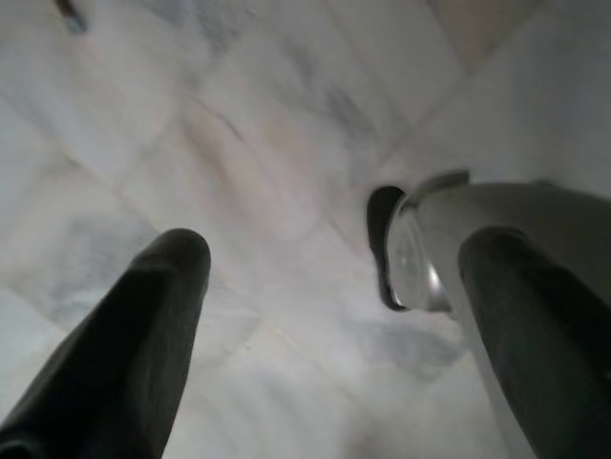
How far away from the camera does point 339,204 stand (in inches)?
22.79

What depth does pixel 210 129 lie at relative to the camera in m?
0.57

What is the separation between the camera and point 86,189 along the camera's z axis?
1.944 feet

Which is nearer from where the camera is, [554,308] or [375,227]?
[554,308]

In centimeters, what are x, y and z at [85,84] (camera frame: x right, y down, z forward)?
(-32.8, -20.8, 56.7)

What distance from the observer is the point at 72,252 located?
1.999 ft

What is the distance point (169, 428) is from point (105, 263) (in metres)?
0.61

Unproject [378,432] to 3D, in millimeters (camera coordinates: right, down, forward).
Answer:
(112, 333, 627)

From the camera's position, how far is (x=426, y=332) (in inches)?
23.60

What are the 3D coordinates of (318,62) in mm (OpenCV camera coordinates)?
(13, -232, 550)

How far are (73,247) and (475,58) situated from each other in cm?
66.3

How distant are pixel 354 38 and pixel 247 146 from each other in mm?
214

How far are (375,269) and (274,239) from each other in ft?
0.52

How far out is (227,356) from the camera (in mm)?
621

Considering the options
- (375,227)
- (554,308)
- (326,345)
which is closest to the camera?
(554,308)

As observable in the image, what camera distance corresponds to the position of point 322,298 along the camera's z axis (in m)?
0.60

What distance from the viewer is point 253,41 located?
1.802 feet

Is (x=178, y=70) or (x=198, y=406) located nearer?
(x=178, y=70)

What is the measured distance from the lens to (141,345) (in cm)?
6.1

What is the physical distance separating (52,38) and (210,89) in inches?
9.42

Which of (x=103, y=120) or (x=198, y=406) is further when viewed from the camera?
(x=198, y=406)

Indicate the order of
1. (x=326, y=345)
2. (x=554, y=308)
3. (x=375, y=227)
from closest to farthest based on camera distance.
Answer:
(x=554, y=308) < (x=375, y=227) < (x=326, y=345)

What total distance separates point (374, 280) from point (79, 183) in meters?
0.47
